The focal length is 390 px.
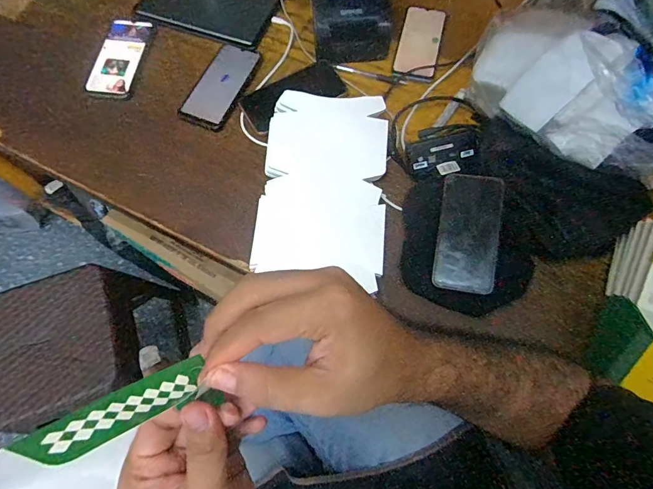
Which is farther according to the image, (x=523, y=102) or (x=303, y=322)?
(x=523, y=102)

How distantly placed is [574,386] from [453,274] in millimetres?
196

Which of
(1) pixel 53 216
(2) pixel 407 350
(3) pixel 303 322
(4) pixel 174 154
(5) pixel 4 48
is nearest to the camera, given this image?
(3) pixel 303 322

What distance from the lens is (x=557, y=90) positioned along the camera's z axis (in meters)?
0.459

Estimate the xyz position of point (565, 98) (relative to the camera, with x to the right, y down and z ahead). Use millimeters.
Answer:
(281, -172, 452)

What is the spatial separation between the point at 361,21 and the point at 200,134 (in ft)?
1.030

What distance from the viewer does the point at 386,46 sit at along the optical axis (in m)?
0.642

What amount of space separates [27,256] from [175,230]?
1191 mm

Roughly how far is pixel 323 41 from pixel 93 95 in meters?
0.391

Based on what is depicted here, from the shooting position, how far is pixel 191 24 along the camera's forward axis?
0.735 metres

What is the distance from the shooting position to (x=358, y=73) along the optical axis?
65.9cm

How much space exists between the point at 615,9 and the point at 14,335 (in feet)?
3.866

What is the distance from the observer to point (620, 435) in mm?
348

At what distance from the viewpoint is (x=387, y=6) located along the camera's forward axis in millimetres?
629

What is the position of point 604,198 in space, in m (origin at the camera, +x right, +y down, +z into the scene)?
(0.368, -0.060, 0.506)

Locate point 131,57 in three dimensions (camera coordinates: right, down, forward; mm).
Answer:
(-332, -319, 675)

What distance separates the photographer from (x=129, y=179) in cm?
61.9

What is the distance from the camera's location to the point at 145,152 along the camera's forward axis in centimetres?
63.2

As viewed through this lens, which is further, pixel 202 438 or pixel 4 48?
pixel 4 48

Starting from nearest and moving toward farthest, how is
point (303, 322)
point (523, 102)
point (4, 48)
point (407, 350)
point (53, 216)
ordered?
point (303, 322) → point (407, 350) → point (523, 102) → point (4, 48) → point (53, 216)

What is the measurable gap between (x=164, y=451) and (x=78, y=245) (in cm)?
135.7

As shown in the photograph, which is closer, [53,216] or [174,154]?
[174,154]

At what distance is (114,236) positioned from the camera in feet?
3.842
